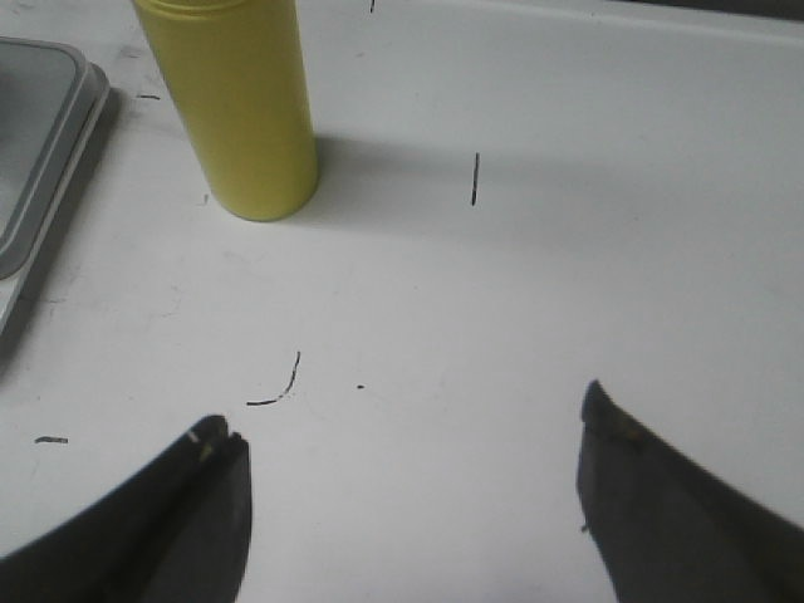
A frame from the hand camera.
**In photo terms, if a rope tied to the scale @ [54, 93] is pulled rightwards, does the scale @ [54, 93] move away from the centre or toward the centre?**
toward the centre

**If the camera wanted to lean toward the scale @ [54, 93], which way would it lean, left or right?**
left

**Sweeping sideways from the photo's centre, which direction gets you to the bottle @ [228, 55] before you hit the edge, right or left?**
left

